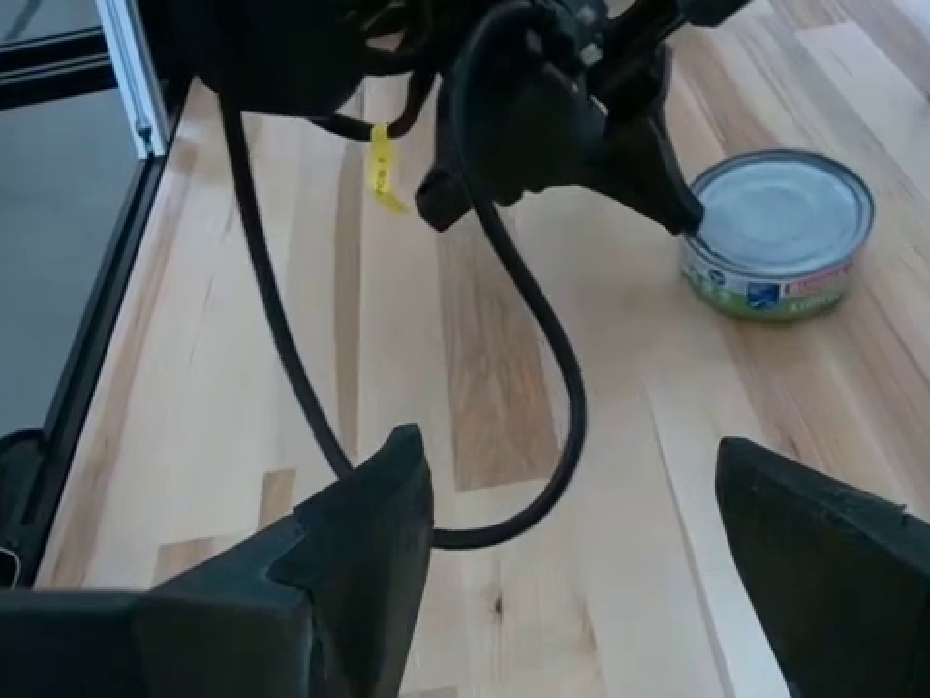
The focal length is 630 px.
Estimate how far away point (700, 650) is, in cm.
22.3
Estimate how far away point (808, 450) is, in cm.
26.1
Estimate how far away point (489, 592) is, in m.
0.244
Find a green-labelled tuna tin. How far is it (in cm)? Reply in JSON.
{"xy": [770, 253], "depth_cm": 28.9}
